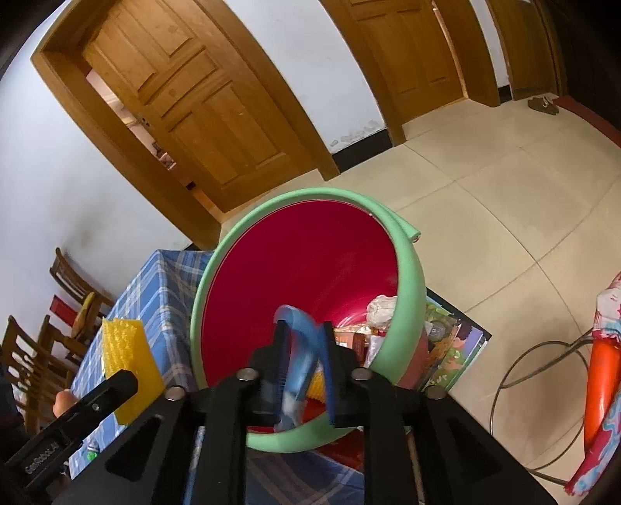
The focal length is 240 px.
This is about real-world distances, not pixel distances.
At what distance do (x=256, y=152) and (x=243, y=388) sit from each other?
1496 millimetres

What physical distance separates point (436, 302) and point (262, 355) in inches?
14.30

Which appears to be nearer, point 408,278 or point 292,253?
point 408,278

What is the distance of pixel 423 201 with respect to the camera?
0.86 m

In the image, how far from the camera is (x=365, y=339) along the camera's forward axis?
1.177ft

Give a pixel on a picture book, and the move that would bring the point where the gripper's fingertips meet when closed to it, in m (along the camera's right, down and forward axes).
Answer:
(454, 349), offset (0.231, 0.094, 0.176)

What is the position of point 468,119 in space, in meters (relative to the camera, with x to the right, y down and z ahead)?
(1.006, -0.905, 1.016)

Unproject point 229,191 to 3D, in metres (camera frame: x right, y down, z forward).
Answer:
(-0.527, -0.514, 1.554)

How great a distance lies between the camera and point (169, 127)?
3.770 feet

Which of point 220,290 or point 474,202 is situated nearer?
point 220,290

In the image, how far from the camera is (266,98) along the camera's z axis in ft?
3.49

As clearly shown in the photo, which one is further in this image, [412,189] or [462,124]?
[462,124]

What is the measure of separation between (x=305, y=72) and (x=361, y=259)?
1029 mm

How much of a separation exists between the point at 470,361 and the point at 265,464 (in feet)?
1.03

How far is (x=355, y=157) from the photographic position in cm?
119.8

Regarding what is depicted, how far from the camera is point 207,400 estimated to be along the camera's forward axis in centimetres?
7.1

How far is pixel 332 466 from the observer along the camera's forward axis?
0.576 ft

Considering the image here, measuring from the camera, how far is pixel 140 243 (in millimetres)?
1323
